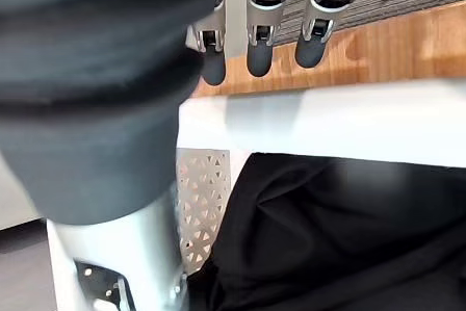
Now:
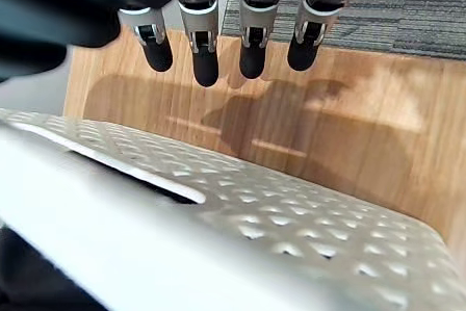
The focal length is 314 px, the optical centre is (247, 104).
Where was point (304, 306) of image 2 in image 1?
moved
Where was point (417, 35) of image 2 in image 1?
out of view
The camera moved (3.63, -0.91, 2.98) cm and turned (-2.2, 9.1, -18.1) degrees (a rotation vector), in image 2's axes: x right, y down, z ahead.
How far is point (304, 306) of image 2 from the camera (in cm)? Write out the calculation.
Match in image 1: it moved, so can't triangulate
Estimated depth ≈ 5.6 cm
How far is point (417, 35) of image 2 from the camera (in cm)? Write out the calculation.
Match in image 1: out of view, so can't triangulate
Estimated depth ≈ 72.2 cm
